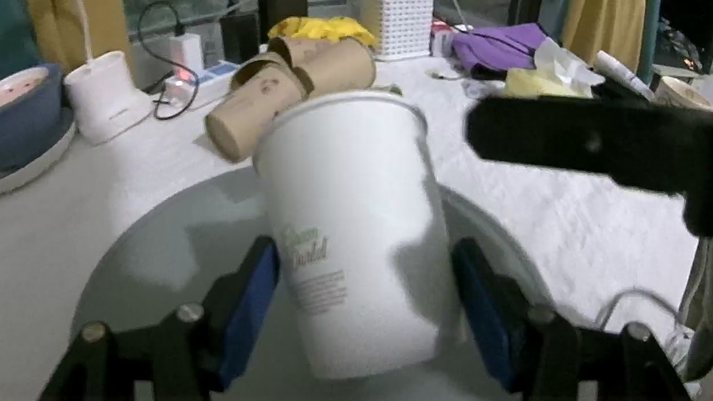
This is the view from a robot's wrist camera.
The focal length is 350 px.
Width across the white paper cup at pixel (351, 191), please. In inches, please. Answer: Approximately 2.0 in.
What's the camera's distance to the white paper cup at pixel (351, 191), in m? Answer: Its depth is about 0.096 m.
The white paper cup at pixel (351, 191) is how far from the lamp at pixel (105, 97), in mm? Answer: About 436 mm, straight-line.
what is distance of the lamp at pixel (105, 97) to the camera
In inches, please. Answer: Around 14.4 in.
